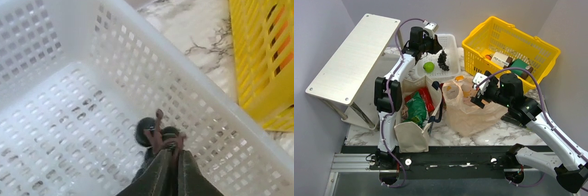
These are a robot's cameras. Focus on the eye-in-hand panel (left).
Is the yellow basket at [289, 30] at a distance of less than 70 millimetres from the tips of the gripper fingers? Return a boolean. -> False
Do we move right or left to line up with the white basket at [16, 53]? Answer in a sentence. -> The side of the gripper that the white basket at [16, 53] is on is the left.
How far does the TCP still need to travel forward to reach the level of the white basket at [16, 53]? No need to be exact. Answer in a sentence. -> In the gripper's forward direction, the gap from the tips to the white basket at [16, 53] measures 161 millimetres.
